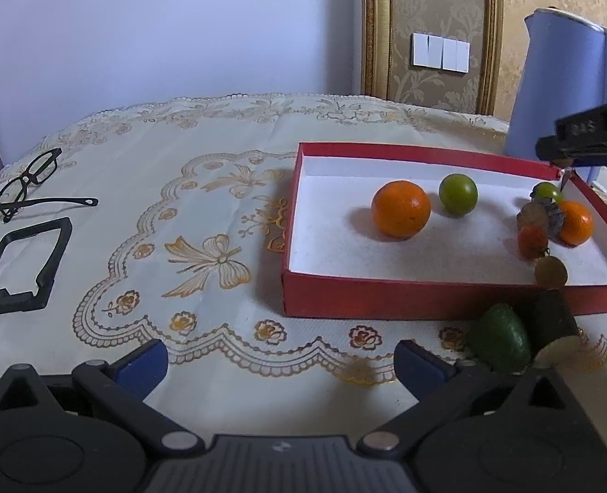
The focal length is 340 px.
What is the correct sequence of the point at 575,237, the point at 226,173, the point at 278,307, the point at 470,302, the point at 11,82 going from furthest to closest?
the point at 11,82 → the point at 226,173 → the point at 575,237 → the point at 278,307 → the point at 470,302

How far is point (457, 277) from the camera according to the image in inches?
8.59

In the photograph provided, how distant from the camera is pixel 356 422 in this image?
14.2cm

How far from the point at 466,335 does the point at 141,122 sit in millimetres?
571

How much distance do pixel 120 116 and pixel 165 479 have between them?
0.689 metres

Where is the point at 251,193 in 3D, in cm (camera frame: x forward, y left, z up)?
(30.5, 4.6, 4.8)

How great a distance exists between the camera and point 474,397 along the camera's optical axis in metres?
0.075

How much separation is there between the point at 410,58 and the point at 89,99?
2.977 ft

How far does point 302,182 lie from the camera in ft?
1.042

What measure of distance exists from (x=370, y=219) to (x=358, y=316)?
106 mm

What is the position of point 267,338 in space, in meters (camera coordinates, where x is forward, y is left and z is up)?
(0.181, 0.019, -0.050)

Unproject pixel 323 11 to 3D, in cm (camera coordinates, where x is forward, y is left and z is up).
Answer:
(75.5, -6.3, 62.2)

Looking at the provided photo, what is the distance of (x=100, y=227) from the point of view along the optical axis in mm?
270

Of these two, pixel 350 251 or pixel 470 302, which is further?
pixel 350 251

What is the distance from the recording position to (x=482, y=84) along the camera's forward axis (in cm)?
80.4

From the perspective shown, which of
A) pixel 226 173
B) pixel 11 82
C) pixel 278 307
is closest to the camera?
pixel 278 307

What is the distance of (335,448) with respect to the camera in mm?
59

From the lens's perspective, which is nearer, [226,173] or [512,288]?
[512,288]

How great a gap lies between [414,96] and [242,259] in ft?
2.628

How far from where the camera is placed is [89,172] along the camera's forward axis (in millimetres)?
370

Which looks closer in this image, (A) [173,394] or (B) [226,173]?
(A) [173,394]

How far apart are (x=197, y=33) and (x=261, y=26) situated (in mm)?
171

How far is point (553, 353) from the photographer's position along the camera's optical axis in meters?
0.144
